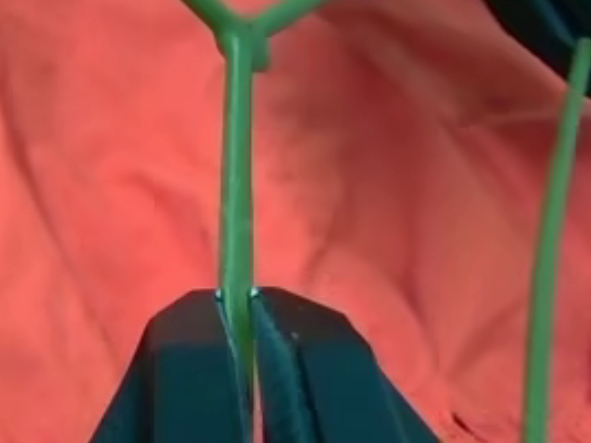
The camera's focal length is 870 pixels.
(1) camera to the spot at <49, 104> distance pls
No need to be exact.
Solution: 26 cm
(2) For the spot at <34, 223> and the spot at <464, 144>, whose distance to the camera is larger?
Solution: the spot at <464, 144>
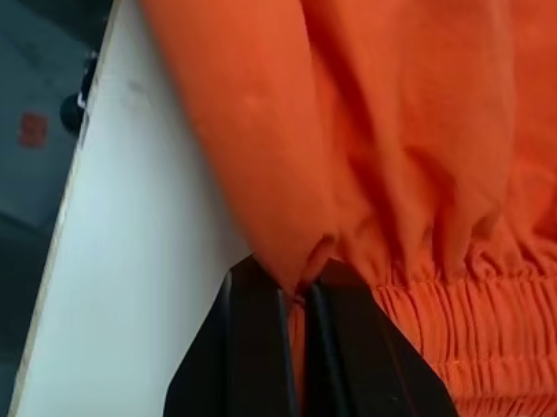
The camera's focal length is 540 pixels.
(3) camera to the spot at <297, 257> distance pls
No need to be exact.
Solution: 8 cm
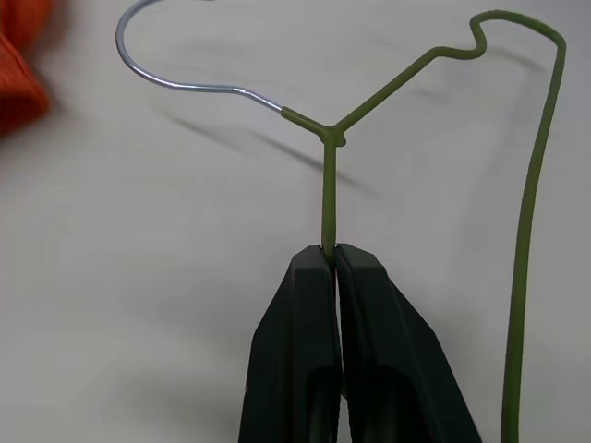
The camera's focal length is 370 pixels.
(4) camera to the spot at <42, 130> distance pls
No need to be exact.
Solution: 15 cm
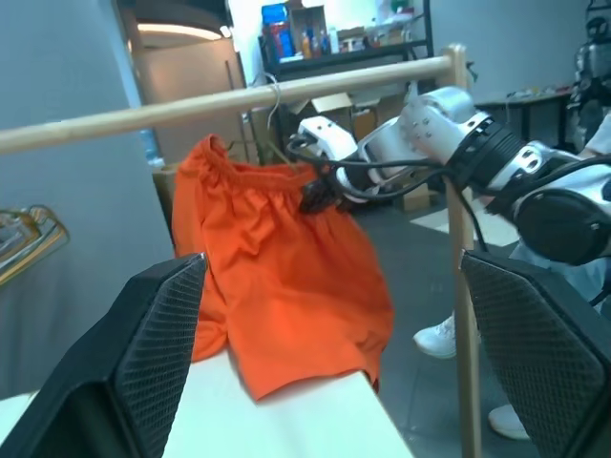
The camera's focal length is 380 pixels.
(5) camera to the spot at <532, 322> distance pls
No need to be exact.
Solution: 7 cm
